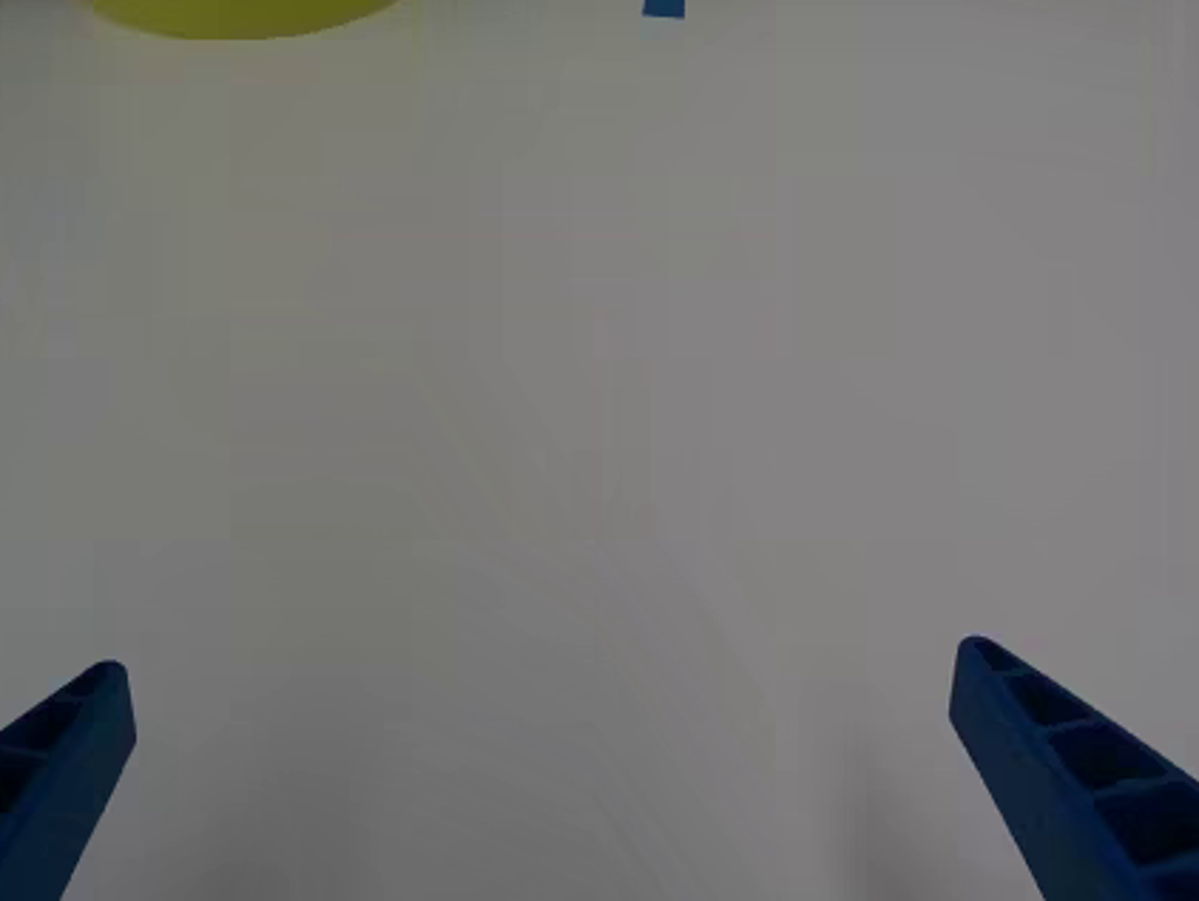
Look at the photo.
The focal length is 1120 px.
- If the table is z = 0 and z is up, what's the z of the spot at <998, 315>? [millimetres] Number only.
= 0
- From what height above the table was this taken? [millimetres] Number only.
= 202
